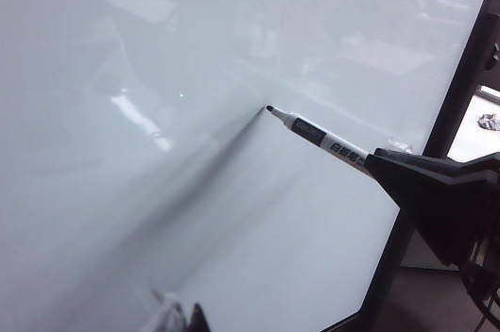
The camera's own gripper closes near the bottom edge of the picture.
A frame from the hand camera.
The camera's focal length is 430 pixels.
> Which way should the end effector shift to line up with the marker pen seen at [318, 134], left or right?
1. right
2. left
1
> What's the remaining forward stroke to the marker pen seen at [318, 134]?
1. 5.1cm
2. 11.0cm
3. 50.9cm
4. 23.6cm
4
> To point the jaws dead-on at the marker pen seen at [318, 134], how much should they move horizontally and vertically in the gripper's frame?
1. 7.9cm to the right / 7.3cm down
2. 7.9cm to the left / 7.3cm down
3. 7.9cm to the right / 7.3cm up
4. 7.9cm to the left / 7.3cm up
1
